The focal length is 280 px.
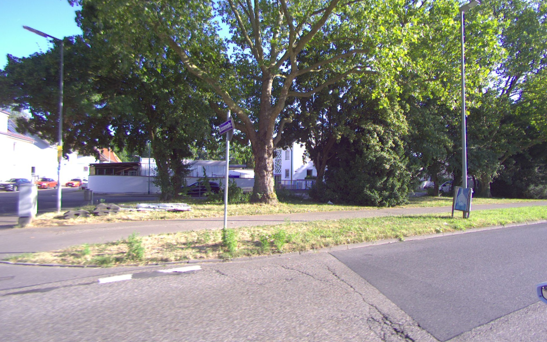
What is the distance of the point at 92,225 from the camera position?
28.5 feet

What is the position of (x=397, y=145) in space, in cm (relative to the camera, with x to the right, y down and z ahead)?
(828, -161, 1877)

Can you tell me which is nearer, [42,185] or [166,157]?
[166,157]

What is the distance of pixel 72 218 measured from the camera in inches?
378

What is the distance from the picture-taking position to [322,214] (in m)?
12.1

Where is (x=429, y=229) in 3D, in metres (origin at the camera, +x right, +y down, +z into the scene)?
(4.83, 1.74, 8.70)

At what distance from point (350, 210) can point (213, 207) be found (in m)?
6.49

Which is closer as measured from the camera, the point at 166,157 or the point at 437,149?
the point at 166,157

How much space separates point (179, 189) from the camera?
63.0ft

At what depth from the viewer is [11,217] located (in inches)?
407

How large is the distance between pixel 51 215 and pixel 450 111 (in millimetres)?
28489

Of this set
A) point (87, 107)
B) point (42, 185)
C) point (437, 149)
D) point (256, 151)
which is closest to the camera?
point (87, 107)

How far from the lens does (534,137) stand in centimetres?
2911

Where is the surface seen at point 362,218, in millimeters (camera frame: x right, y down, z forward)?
(3167, 1621, 10034)

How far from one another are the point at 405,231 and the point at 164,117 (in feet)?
46.8

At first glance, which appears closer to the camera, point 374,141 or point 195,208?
point 195,208

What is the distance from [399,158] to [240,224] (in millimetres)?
12364

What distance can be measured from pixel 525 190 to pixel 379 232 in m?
31.4

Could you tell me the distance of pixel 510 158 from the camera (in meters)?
29.8

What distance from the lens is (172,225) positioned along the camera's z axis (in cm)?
896

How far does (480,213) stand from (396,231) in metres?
7.03

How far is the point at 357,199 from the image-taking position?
59.1 ft

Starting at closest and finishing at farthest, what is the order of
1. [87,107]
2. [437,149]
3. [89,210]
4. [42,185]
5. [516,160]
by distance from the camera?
1. [89,210]
2. [87,107]
3. [437,149]
4. [516,160]
5. [42,185]
